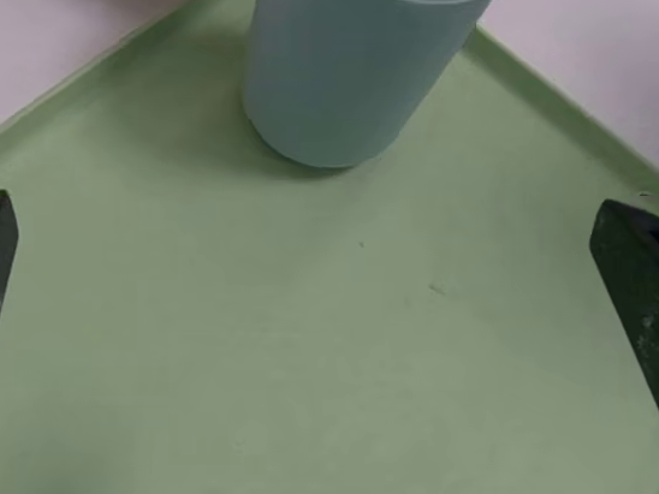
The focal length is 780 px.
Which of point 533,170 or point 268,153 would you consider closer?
point 268,153

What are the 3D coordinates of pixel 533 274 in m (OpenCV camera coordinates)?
(0.078, 0.011, 0.313)

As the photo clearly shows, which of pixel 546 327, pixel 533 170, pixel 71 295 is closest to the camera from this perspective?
pixel 71 295

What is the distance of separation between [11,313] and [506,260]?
18.7 centimetres

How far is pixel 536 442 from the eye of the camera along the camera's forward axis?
0.925 feet

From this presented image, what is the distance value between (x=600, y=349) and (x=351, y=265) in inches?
3.93

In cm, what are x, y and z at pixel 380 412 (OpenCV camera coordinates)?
(1.7, 5.7, 27.2)

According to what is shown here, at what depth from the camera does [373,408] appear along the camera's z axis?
0.891 feet

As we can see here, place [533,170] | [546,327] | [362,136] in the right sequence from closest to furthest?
[362,136], [546,327], [533,170]

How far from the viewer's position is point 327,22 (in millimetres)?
232

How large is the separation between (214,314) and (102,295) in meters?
0.040

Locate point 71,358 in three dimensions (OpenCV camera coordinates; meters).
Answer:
(-0.087, 0.037, 0.252)

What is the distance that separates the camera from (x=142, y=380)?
25.5cm

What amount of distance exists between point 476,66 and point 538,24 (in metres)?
0.049

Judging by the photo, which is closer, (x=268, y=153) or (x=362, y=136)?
(x=362, y=136)

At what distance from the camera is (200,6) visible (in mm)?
327

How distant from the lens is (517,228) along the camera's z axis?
32.1 cm

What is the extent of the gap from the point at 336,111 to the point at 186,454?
12.5cm

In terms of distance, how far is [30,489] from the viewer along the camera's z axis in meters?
0.231

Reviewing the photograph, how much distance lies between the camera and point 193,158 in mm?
297

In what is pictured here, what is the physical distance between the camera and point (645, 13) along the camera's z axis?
401 millimetres

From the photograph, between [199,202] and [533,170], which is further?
[533,170]

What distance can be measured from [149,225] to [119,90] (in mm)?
61
